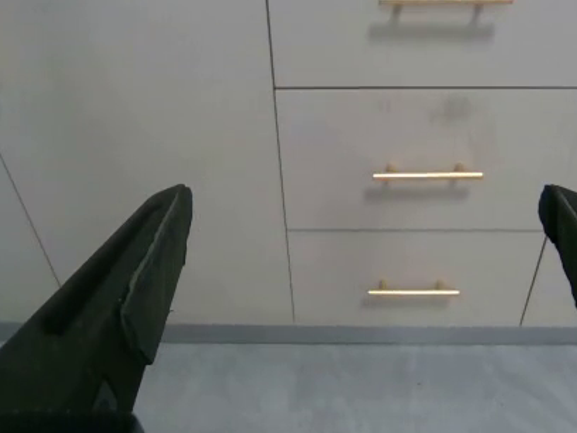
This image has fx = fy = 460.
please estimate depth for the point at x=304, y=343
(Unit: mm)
Around 861 millimeters.
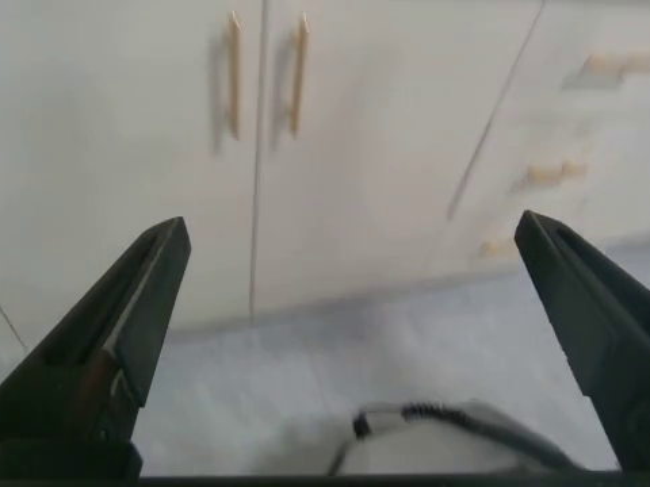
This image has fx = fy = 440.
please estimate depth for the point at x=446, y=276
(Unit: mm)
Around 1050 millimeters.
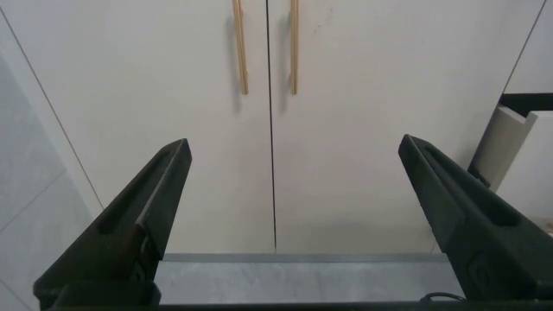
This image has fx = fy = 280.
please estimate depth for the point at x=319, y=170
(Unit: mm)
Around 551 millimeters.
